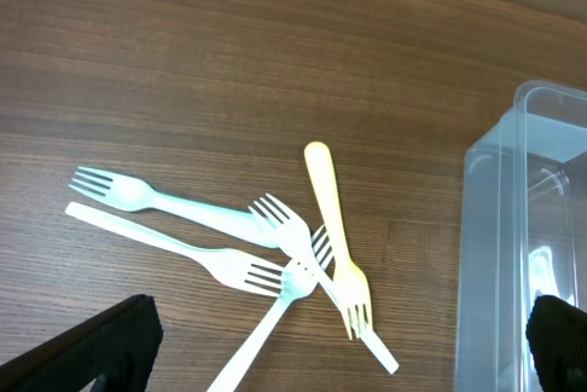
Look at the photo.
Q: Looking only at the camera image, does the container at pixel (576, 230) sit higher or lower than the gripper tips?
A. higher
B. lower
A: A
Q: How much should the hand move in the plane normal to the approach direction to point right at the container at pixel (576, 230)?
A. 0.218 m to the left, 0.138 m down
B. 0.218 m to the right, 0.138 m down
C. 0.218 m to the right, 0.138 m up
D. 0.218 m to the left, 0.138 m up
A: B
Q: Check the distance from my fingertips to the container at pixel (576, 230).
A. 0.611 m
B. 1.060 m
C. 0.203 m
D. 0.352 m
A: D
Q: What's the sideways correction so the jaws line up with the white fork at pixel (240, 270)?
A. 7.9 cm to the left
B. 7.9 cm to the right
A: A
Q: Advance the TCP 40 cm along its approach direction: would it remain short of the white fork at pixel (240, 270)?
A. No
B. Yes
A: A
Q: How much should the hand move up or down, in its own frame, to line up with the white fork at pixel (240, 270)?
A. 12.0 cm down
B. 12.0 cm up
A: A
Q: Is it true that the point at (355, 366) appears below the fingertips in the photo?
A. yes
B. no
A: A
